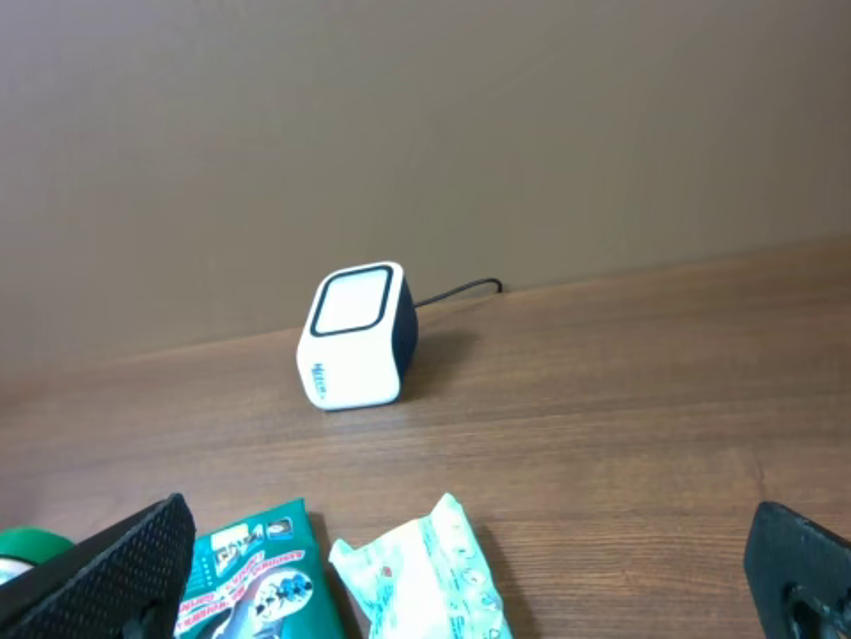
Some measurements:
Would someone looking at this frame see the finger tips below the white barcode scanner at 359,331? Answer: yes
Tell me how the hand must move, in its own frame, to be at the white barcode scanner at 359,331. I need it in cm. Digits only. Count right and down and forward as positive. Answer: (-9.7, 14.3, 36.8)
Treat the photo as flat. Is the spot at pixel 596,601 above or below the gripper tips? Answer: below
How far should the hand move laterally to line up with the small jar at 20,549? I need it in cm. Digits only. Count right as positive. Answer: -26.8
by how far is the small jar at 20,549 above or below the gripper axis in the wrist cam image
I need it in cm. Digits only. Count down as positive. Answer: 19.5
